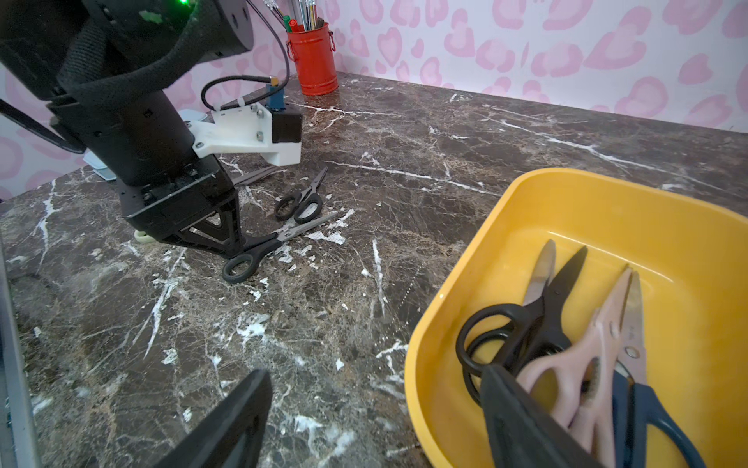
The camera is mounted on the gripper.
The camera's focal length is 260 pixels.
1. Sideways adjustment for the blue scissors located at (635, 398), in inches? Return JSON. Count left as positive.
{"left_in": -6.3}
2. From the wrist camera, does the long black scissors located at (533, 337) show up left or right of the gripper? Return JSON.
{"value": "right"}
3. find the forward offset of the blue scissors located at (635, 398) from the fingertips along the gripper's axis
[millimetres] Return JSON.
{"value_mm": 40}
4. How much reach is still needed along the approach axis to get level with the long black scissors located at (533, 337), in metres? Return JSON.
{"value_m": 0.070}
